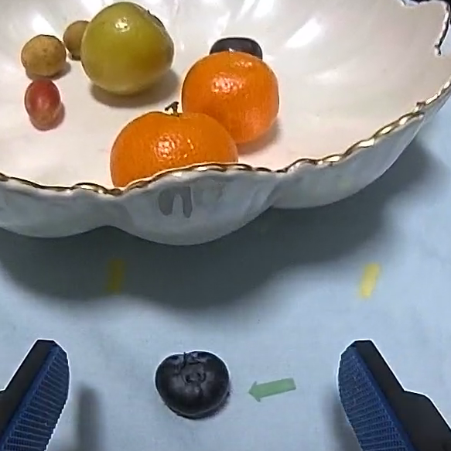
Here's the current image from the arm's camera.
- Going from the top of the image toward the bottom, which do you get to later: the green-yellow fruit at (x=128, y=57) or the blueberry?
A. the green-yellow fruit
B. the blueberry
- B.
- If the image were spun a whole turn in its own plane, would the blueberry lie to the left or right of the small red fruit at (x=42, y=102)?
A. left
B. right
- B.
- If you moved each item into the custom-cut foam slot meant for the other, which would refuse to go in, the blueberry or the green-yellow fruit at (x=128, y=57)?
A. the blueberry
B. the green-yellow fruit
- B.
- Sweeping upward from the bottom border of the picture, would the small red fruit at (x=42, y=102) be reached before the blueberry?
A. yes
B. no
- B.
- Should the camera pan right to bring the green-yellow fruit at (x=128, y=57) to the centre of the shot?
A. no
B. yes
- A.
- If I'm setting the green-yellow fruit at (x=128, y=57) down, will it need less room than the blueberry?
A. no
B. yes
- A.
